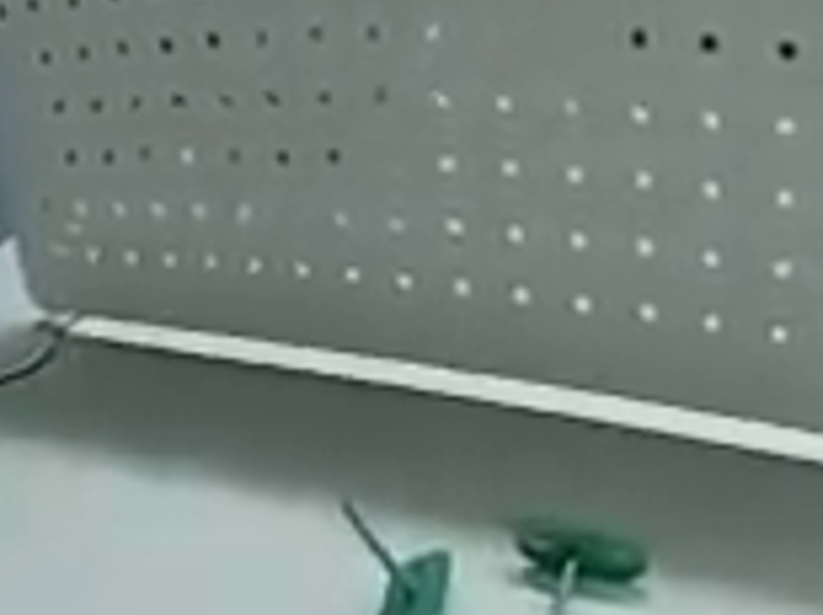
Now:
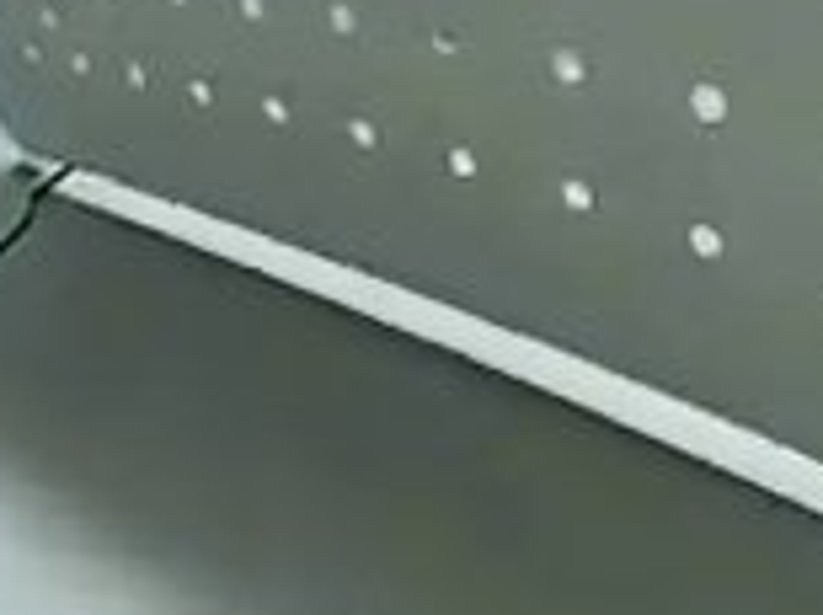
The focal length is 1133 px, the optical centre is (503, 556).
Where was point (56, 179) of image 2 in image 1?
[69, 324]
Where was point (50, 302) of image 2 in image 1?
[84, 385]
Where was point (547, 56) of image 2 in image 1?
[336, 218]
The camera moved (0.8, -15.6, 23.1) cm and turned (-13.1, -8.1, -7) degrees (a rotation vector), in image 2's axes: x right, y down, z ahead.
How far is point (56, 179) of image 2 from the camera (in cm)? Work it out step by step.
Match in image 1: (69, 324)
Lens distortion: too large to triangulate
Estimated depth: about 32.1 cm
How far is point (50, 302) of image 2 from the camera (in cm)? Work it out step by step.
Match in image 1: (84, 385)
Lens distortion: too large to triangulate
Estimated depth: about 27.8 cm
